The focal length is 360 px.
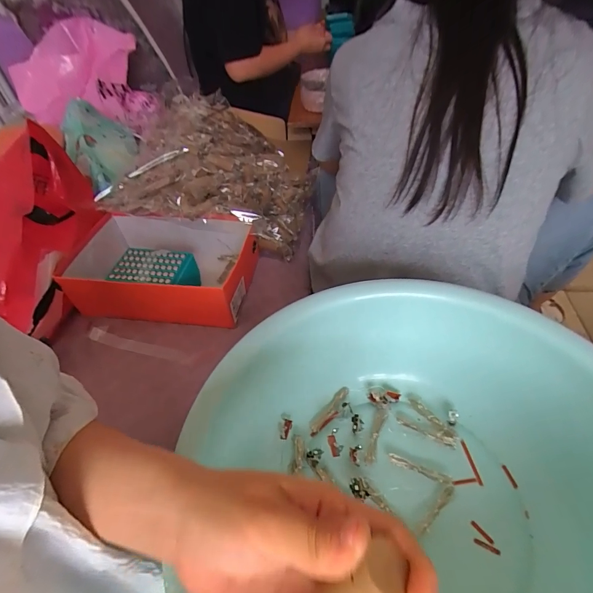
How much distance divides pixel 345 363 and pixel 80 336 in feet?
1.515

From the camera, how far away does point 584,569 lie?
272 mm

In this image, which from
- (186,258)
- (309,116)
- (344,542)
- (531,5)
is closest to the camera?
(344,542)

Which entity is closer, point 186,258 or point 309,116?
point 186,258

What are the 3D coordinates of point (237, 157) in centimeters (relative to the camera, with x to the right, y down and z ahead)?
(-12.0, -28.3, 73.1)

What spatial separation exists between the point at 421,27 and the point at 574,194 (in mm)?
371

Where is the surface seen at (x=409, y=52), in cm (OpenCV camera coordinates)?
(13.3, -28.8, 42.2)

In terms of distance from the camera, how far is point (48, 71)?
904 mm

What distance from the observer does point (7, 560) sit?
0.602 ft

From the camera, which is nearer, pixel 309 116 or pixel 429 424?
pixel 429 424

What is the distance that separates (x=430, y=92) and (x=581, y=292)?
1.029m

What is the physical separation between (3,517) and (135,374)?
429 mm

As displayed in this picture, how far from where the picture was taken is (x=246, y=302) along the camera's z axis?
69.9cm

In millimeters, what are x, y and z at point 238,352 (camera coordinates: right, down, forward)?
(-54, 52, 332)

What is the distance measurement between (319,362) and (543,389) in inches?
8.25

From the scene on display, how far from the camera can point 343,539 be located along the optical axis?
5.36 inches

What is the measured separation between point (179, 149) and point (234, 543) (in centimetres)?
71.0

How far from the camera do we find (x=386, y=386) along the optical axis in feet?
1.375

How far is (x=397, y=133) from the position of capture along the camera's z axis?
17.98 inches

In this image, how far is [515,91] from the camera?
40.3cm

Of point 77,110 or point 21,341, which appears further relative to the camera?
point 77,110

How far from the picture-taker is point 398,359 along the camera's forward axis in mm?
397

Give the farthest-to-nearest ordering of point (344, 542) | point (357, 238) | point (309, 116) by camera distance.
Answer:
point (309, 116) → point (357, 238) → point (344, 542)
